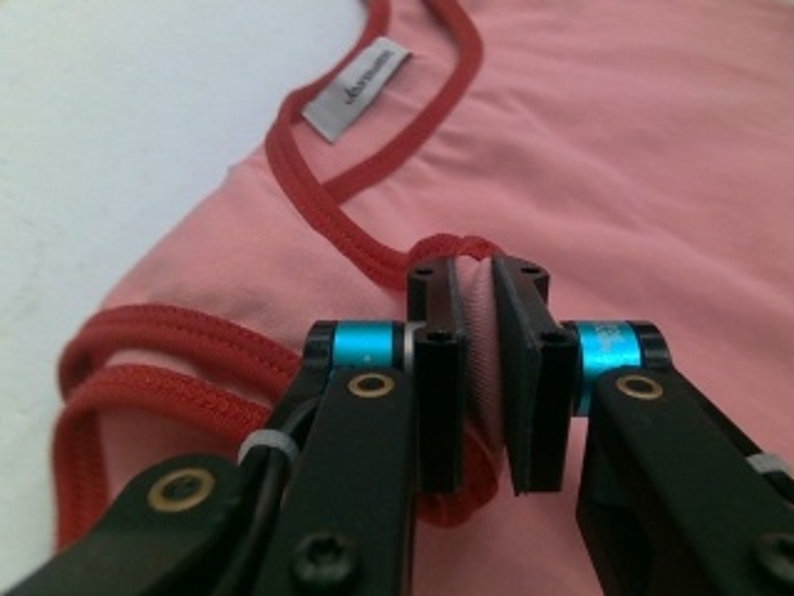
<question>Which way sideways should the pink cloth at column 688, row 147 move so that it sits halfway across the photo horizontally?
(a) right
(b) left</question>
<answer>b</answer>
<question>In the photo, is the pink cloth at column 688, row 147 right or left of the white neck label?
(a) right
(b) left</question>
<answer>a</answer>
